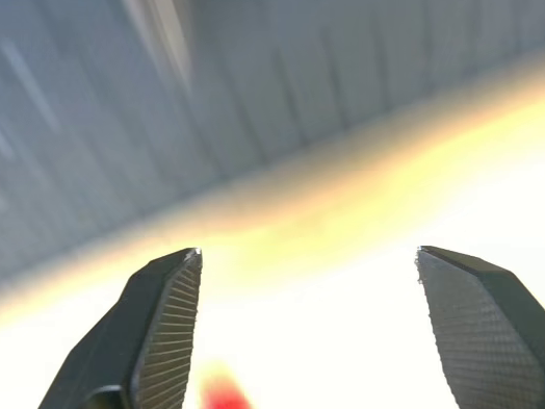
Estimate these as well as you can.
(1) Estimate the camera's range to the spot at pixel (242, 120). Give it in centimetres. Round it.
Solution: Measured from the camera, the spot at pixel (242, 120) is 22 centimetres away.
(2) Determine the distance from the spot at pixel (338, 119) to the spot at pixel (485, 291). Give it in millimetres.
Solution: Taking depth into account, the spot at pixel (338, 119) and the spot at pixel (485, 291) are 170 millimetres apart.
